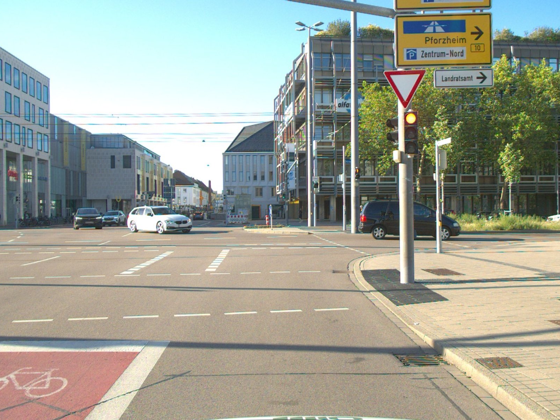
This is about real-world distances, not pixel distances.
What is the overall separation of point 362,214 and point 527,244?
23.6 ft

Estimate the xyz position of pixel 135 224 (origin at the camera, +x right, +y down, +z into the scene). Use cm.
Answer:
(-817, 78, 3218)

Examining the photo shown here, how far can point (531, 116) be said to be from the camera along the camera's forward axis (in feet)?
187

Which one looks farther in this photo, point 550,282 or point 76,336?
point 550,282

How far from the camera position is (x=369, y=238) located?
25.4 meters

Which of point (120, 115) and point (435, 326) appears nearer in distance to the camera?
point (435, 326)

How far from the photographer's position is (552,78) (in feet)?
180

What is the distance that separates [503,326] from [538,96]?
62092 mm

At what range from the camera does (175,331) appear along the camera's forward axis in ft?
22.9

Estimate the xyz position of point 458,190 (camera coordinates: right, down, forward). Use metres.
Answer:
(21.37, -2.20, 67.43)

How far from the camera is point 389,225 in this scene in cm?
2544

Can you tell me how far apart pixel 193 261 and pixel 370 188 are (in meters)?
53.1

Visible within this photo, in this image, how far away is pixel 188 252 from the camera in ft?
62.4

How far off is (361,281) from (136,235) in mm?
19311

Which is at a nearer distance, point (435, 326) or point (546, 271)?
point (435, 326)

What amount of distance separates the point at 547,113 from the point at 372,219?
42917 mm

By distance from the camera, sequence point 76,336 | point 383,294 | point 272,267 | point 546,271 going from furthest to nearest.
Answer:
point 272,267 → point 546,271 → point 383,294 → point 76,336

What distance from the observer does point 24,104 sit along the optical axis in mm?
77241

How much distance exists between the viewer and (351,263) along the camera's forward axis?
15.4 m

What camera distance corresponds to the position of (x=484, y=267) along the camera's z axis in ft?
44.5

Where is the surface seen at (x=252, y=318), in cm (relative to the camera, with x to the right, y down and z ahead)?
(-38, 143, 784)

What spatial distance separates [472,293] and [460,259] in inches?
248

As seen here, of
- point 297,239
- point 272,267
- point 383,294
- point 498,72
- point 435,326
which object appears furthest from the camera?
point 297,239
